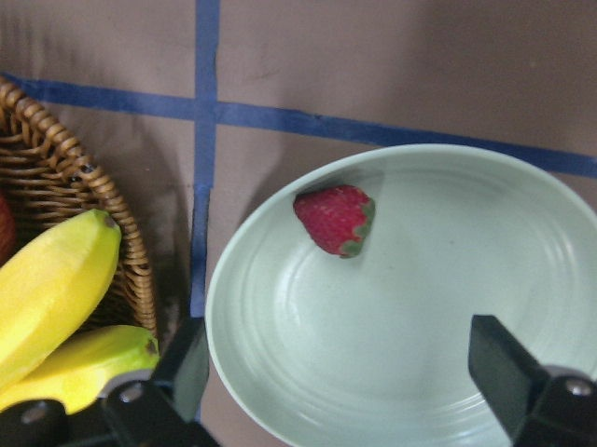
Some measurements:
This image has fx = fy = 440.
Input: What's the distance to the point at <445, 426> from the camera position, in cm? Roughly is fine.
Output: 25 cm
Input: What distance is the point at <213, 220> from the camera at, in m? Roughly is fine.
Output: 0.22 m
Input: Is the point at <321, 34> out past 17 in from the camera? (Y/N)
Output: N
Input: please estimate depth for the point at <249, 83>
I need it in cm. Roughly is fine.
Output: 19 cm
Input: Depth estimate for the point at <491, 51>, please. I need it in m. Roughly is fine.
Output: 0.18 m
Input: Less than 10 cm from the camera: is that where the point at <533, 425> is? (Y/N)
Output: Y
